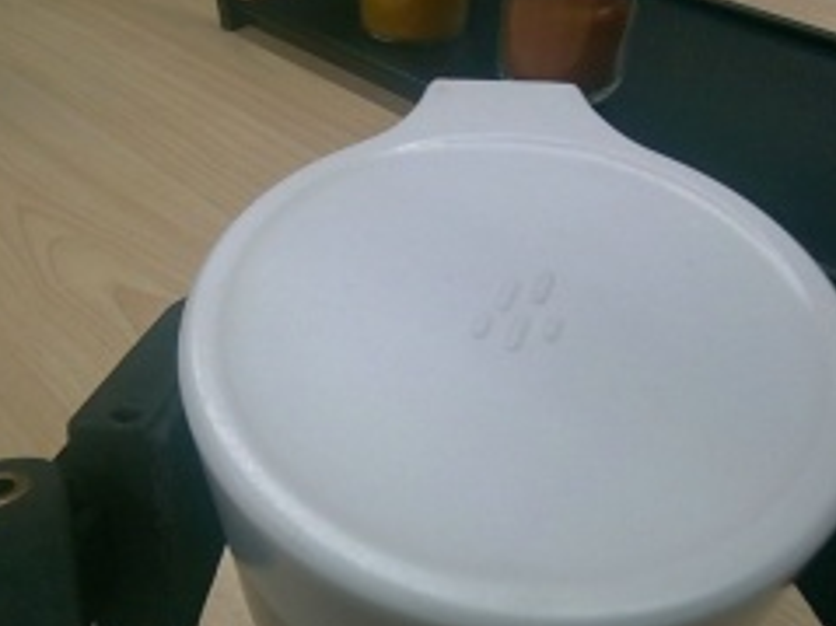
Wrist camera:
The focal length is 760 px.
Estimate how far from the lens the round white cap seen at column 526, row 375 is. Give it in cm.
Answer:
7.0
Does the round white cap seen at column 526, row 375 fit in 10 centimetres of space side to side?
Answer:
Yes.
